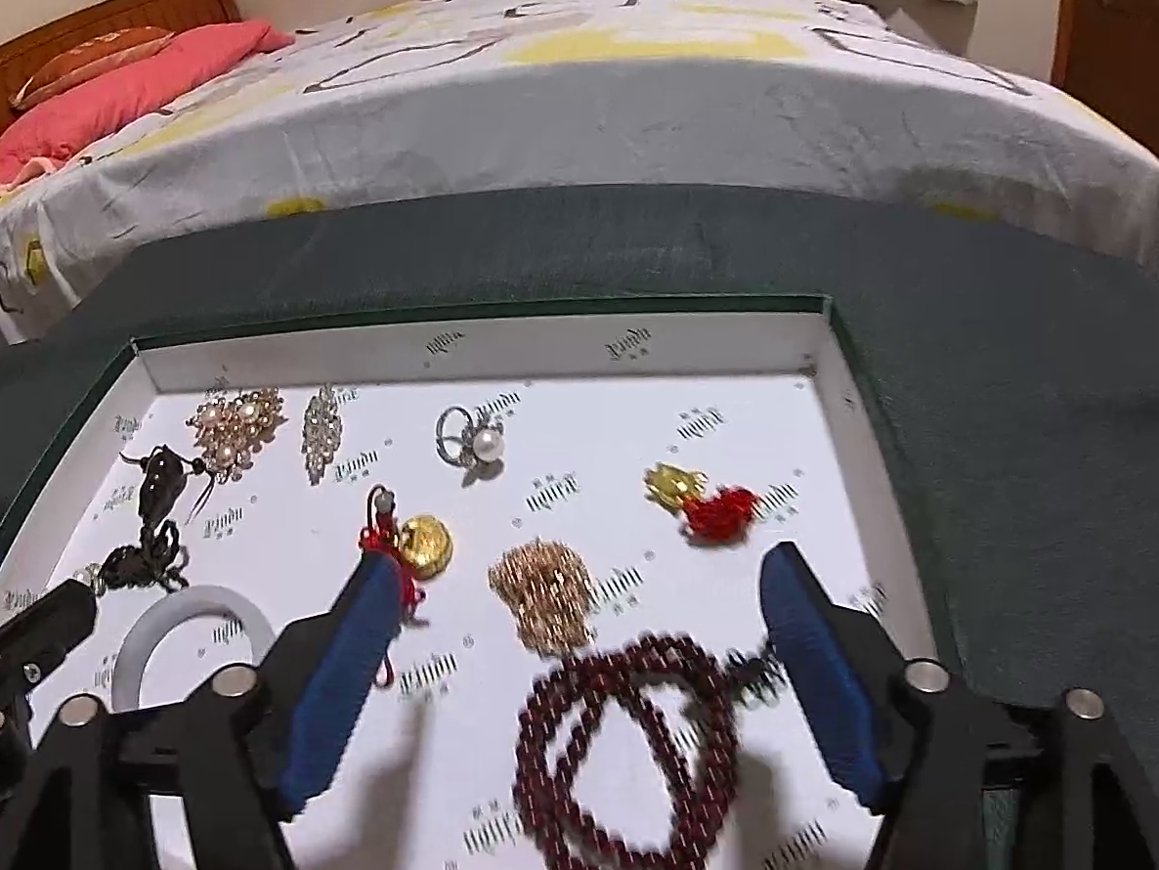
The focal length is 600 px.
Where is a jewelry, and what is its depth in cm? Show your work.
Position in the image: (542, 581)
Opposite edges: (514, 615), (589, 575)
Span in pixels = √((589 - 514)² + (615 - 575)²) = 85 px
Physical span ≈ 2.5 cm
Depth = focal length · physical span / span in pixels = 600 · 2.5 / 85 = 17.6 cm
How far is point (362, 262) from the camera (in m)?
0.374
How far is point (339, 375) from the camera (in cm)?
24.6
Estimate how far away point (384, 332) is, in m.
0.233
